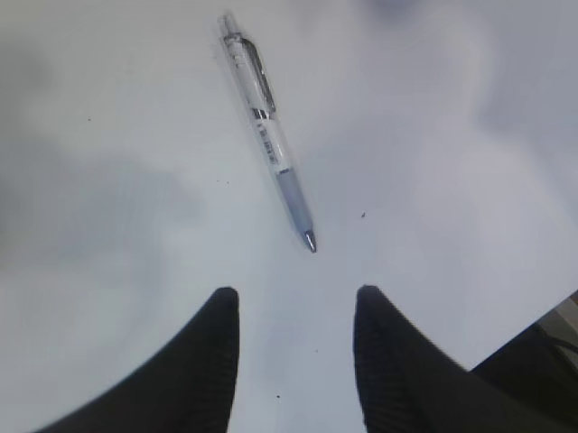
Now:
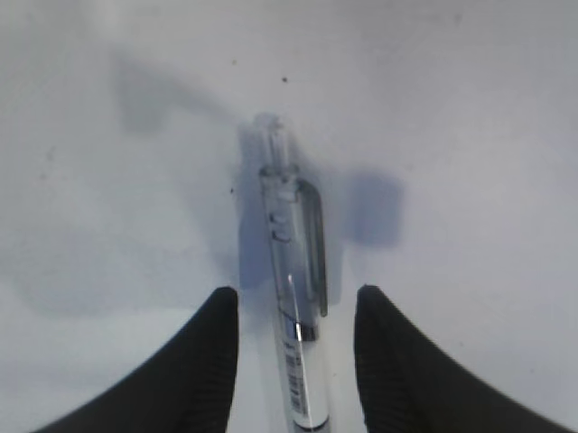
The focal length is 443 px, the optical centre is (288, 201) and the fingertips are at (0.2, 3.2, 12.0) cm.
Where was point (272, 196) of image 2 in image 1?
[231, 47]
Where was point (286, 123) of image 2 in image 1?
[231, 15]
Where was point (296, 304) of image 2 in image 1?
[255, 99]
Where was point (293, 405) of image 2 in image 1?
[271, 161]
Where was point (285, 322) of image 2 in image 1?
[254, 113]
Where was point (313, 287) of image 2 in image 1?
[264, 94]
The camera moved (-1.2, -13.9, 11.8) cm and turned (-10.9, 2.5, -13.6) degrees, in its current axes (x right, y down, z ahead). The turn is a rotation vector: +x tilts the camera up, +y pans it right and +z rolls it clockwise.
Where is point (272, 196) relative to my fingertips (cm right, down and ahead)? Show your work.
Same point in image 1: (231, 47)
Lens distortion: small
Corrected for the turn = (231, 47) rotated by (10.9, -2.5, 13.6) degrees = (257, -69)
Shift in y = -69 - 196 = -265 px
Pixels from centre = -69 - 201 = -270 px
Depth = (focal length * move down - pixels from centre * move ahead) / shift = (443 * (-13.9) - (-270) * 11.8) / (-265) = (-6157.7 - (-3186)) / (-265) = -2971.7 / (-265) = 11.2 cm
Right of the camera = (x - centre x) * depth / focal length = (272 - 288) * 11.2 / 443 = -0.4 cm
Down from the camera = (y - centre y) * depth / focal length = (196 - 201) * 11.2 / 443 = -0.1 cm
From the fingertips = (right, down, depth) - fingertips = (-0.4, -0.1, 11.2) - (0.2, 3.2, 12.0) = (-0.6, -3.3, -0.8) cm
Between the fingers? no
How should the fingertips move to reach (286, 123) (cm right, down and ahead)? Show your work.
Same point in image 1: (231, 15)
Lens distortion: small
Corrected for the turn = (231, 15) rotated by (10.9, -2.5, 13.6) degrees = (265, -107)
Shift in y = -107 - 123 = -230 px
Pixels from centre = -107 - 201 = -308 px
Depth = (focal length * move down - pixels from centre * move ahead) / shift = (443 * (-13.9) - (-308) * 11.8) / (-230) = (-6157.7 - (-3634.4)) / (-230) = -2523.3 / (-230) = 11.0 cm
Right of the camera = (x - centre x) * depth / focal length = (286 - 288) * 11.0 / 443 = 0.0 cm
Down from the camera = (y - centre y) * depth / focal length = (123 - 201) * 11.0 / 443 = -1.9 cm
From the fingertips = (right, down, depth) - fingertips = (0.0, -1.9, 11.0) - (0.2, 3.2, 12.0) = (-0.2, -5.1, -1.0) cm
Between the fingers? no
